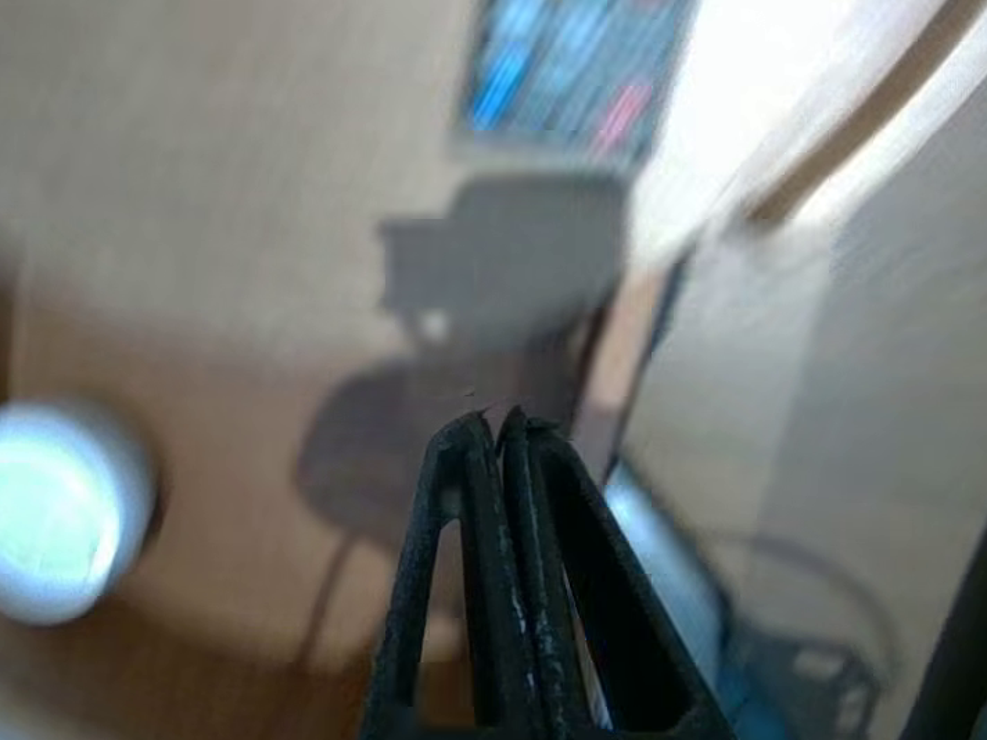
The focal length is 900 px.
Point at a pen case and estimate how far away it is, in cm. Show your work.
Pixel: (573, 51)
Edges: (478, 28), (673, 73)
Size in pixels = √((673 − 478)² + (73 − 28)²) = 200 px
Actual size ≈ 5.0 cm
Distance from the camera = focal length × actual size ÷ size in pixels = 900 × 5.0 ÷ 200 = 22.5 cm
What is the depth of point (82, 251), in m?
0.267
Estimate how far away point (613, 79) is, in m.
0.226
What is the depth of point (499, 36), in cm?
22.8
